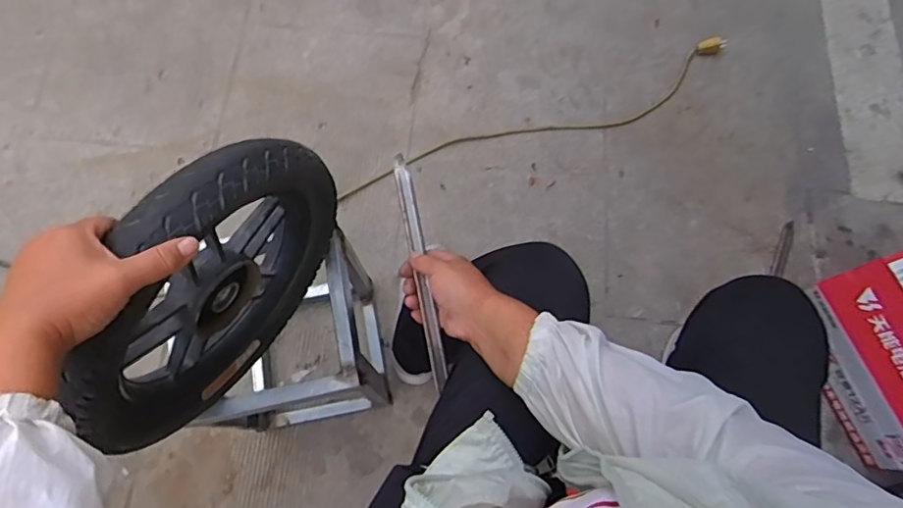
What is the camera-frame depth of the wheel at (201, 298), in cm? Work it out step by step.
Edges: (66, 411), (320, 157)
True span parallel to the image plane ≈ 36.6 cm
Span in pixels = √((320 - 66)² + (411 - 157)²) = 359 px
Focal length ≈ 560 px
Distance = focal length × true span / span in pixels = 560 × 36.6 / 359 = 57.1 cm
